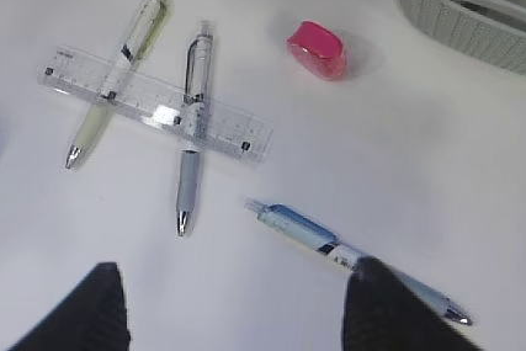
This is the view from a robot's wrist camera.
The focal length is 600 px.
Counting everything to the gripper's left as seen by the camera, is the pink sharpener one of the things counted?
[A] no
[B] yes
[A] no
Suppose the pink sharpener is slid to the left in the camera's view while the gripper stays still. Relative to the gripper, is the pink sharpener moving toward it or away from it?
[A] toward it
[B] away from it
[A] toward it
